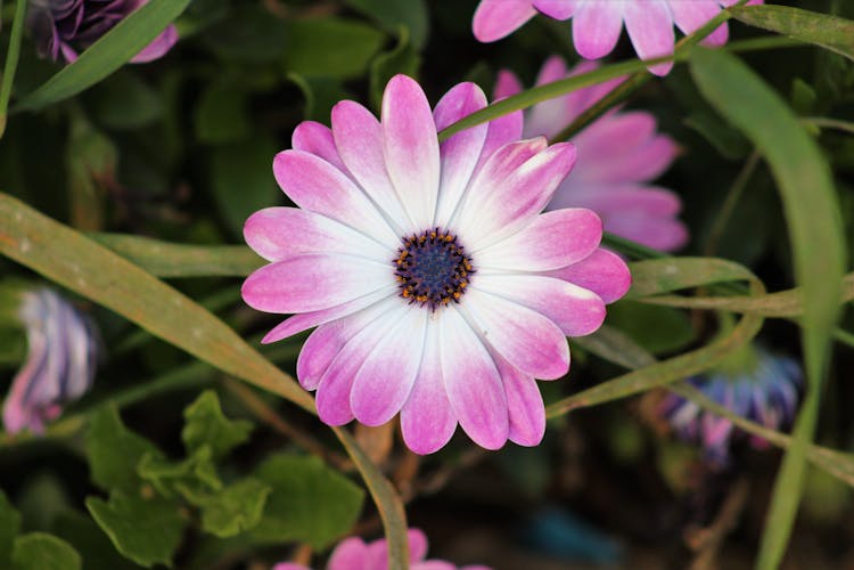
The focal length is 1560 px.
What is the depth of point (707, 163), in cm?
33.7
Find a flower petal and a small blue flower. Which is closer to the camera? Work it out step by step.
Flower petal: pixel (411, 148), depth ≈ 24.1 cm
Small blue flower: pixel (742, 397), depth ≈ 31.4 cm
Compare the depths: 24.1 < 31.4
Answer: flower petal
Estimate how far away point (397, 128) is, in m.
0.239
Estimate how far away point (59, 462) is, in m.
0.339
